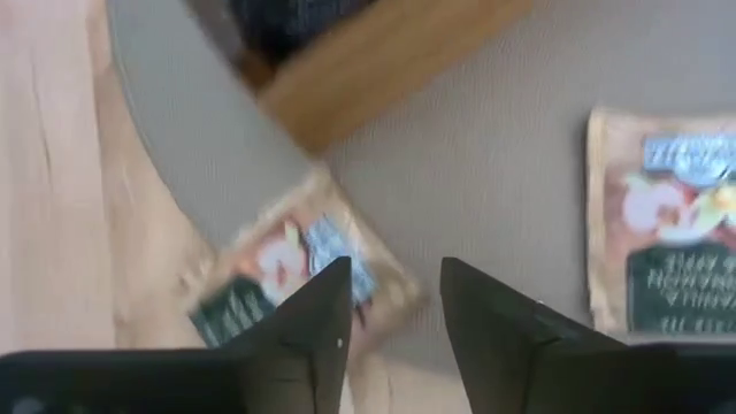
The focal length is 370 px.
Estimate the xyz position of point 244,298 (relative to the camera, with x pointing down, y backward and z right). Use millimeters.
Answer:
(33, -137, -44)

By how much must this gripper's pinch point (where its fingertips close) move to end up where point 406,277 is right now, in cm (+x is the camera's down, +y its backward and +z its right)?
(0.6, -2.3, 0.4)

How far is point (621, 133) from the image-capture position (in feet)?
0.429

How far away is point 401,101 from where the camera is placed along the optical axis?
14.5 centimetres

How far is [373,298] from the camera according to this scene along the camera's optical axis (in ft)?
0.427

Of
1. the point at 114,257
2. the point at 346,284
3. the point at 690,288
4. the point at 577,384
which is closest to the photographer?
the point at 577,384

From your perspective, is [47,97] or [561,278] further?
[47,97]

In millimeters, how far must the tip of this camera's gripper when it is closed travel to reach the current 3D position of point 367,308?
28

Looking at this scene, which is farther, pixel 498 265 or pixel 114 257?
pixel 114 257

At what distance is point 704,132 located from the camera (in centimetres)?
12.5

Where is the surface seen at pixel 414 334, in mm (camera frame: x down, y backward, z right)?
(44, -132, 18)

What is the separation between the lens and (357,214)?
0.139 m

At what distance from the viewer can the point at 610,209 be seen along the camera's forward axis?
0.420 ft

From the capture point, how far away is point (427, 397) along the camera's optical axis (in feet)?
0.424

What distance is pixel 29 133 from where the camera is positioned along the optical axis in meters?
0.167

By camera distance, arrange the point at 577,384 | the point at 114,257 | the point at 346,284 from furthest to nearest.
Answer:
the point at 114,257 > the point at 346,284 > the point at 577,384

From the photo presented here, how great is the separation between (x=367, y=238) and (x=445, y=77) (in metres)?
0.069

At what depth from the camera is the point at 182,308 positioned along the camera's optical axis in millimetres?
144

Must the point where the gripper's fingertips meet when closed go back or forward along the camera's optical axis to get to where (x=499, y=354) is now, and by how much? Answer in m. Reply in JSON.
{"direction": "back", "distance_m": 0.038}

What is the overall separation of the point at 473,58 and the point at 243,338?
0.130 metres

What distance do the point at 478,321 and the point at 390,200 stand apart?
0.221 feet

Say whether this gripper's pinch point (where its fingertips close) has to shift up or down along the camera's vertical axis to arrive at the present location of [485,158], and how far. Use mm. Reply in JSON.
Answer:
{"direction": "up", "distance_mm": 37}

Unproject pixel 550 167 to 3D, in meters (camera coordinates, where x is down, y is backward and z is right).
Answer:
(-0.015, -0.134, 0.067)

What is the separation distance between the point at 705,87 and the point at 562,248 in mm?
77

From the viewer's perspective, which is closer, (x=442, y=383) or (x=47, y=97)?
(x=442, y=383)

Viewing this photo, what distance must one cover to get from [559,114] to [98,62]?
19.7 centimetres

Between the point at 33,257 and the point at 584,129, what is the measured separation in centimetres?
22.8
